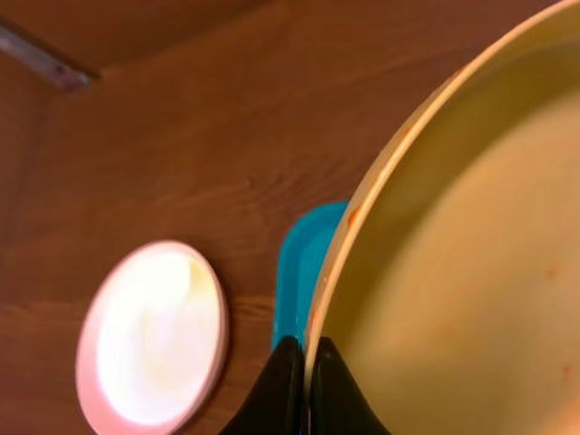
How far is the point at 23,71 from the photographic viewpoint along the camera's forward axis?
0.696 metres

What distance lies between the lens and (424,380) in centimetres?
11.2

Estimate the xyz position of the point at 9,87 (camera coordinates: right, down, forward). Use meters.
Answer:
(-0.472, -0.219, 0.674)

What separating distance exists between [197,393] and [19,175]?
54.7 centimetres

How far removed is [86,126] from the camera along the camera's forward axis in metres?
0.637

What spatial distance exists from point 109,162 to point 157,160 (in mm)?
102

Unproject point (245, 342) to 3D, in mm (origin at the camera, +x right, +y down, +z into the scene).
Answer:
(-39, 110, 347)

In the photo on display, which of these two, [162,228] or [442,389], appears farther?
[162,228]

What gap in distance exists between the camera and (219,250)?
401 mm

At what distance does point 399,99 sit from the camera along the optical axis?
14.04 inches

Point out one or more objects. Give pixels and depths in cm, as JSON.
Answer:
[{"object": "pale yellow-green plate", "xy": [498, 243], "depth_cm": 11.4}]

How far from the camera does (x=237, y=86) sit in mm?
480

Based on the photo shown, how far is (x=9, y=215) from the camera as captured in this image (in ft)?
2.134

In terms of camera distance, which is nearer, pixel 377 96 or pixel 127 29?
pixel 377 96

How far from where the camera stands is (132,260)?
426 mm

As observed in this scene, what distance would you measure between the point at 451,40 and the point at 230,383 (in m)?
0.365

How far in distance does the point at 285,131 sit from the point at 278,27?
0.158 meters

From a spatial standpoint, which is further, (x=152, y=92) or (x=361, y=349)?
(x=152, y=92)
